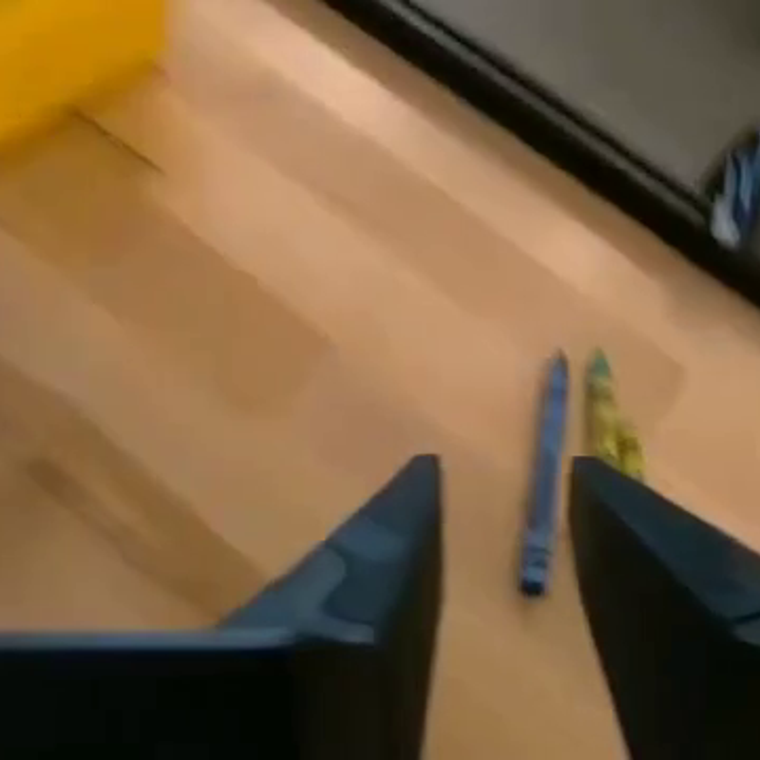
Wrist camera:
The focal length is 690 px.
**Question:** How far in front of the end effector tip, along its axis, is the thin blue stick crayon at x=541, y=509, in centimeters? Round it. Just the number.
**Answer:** 11

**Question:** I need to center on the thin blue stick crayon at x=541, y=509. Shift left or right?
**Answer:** right

